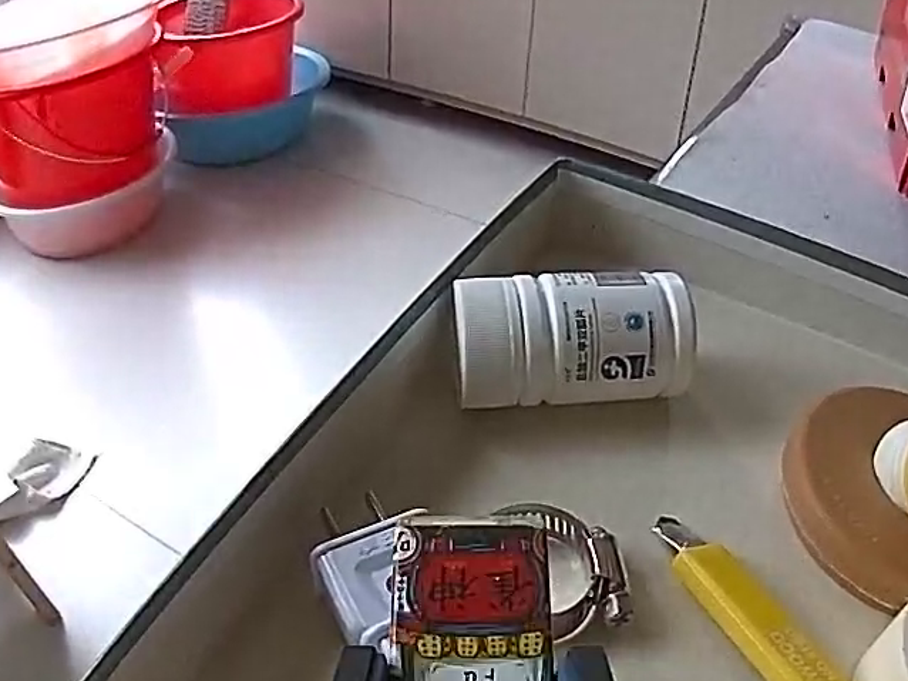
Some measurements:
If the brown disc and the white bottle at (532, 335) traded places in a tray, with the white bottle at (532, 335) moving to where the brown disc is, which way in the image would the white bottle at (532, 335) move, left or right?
right
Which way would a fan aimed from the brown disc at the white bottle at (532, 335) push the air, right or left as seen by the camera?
left
